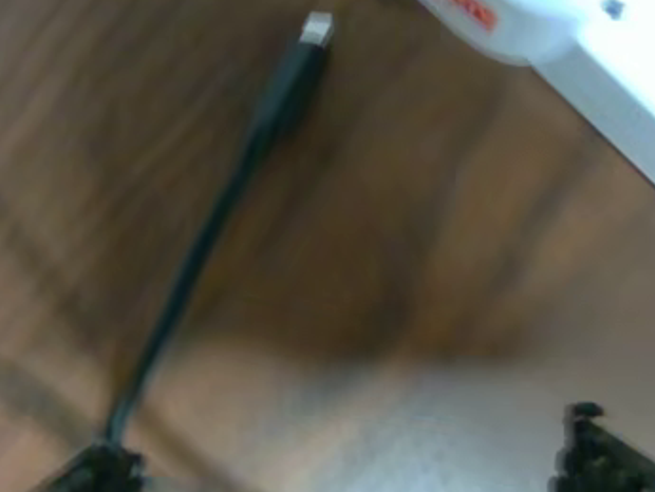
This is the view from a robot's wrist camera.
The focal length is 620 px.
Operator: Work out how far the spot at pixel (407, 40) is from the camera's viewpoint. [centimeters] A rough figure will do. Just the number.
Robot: 15
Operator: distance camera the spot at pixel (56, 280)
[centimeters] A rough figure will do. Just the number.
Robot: 16
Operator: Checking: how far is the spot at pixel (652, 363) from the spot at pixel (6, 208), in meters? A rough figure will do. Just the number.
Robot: 0.16
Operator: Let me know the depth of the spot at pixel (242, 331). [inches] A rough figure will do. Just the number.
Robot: 6
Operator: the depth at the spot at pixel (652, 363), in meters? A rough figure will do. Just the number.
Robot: 0.14
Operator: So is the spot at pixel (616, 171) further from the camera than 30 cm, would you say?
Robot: no
